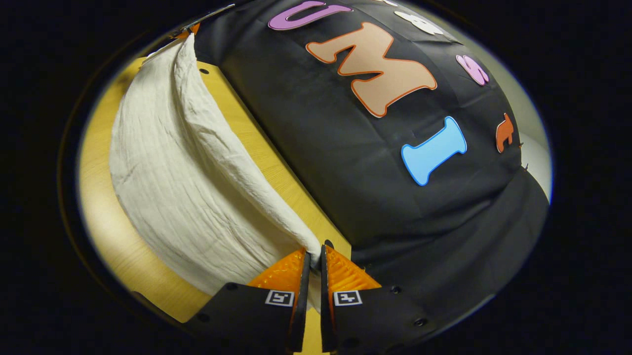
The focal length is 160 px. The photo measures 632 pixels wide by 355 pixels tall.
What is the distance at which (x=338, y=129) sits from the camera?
1.416 ft

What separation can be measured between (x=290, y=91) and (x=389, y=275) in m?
0.948

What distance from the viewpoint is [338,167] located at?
1.594 feet

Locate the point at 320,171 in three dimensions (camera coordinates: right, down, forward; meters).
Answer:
(0.011, -0.035, 0.506)

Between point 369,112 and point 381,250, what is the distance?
0.641 metres

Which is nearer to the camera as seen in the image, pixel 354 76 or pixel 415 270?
pixel 354 76

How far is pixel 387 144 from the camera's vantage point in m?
0.422

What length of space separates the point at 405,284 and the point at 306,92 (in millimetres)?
937

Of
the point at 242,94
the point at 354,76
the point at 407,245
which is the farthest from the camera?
the point at 407,245

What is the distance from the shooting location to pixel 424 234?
1.853 ft

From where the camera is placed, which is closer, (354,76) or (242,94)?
(354,76)

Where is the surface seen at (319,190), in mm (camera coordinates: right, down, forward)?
(10, 34, 542)

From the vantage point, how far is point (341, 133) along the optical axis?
43.6cm

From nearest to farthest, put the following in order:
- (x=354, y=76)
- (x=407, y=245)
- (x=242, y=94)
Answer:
(x=354, y=76)
(x=242, y=94)
(x=407, y=245)

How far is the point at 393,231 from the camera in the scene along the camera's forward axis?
56.6 centimetres

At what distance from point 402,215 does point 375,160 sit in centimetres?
27.1

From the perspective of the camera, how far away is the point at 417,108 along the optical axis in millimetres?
354

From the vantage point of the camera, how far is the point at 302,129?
0.452 m

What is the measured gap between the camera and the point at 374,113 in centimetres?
38.6

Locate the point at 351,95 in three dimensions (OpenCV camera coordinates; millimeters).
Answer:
(97, -271, 371)

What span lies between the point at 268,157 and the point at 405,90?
0.472 m

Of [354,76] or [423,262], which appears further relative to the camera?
[423,262]

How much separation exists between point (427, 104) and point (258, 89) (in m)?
0.549
